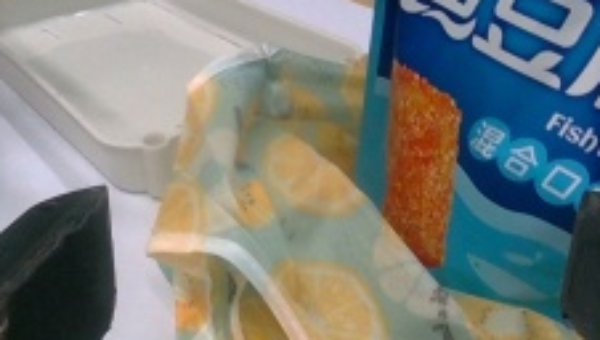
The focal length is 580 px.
Input: dist the fish tofu packet @ 572,49 to the point at 67,290? Reply in plain English.
Output: The straight-line distance between the fish tofu packet @ 572,49 and the point at 67,290 is 17.4 cm.
Input: How far is the point at 258,240 from the point at 521,208? Reply in plain English.
Output: The point at 258,240 and the point at 521,208 are 9.2 cm apart.
Input: What distance is there between the point at 311,274 and the point at 219,272? Reply in plain English.
Output: The point at 219,272 lies at a distance from the point at 311,274 of about 3.5 cm.
Input: Depth of the fish tofu packet @ 572,49 from the viewer? Reply in plain English.
Output: The camera is separated from the fish tofu packet @ 572,49 by 19.0 cm.
Input: The point at 78,290 nearer to the lens than the point at 311,274? (yes/no)
Output: Yes
